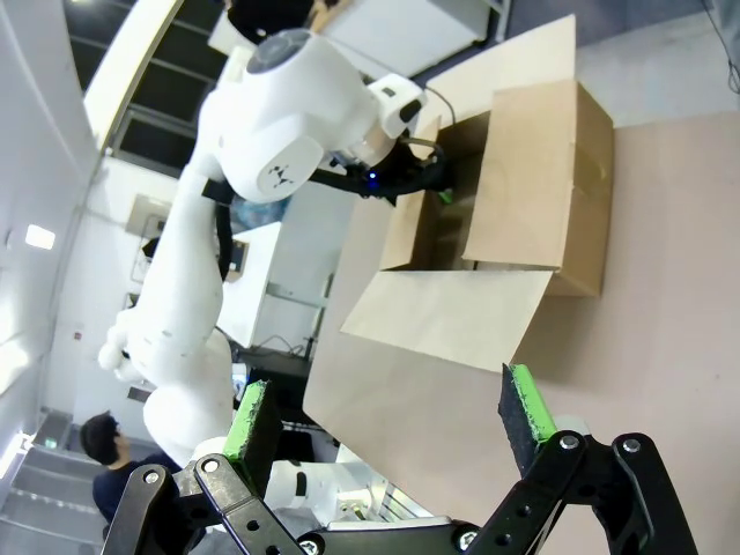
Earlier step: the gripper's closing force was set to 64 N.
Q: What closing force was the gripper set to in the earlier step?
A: 64 N
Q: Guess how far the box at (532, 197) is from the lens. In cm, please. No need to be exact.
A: 44
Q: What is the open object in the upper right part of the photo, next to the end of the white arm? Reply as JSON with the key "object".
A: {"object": "cardboard box"}
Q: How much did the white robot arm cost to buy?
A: The photo can't show what the robot arm cost.
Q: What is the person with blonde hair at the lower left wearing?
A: The hair is black; a dark top.
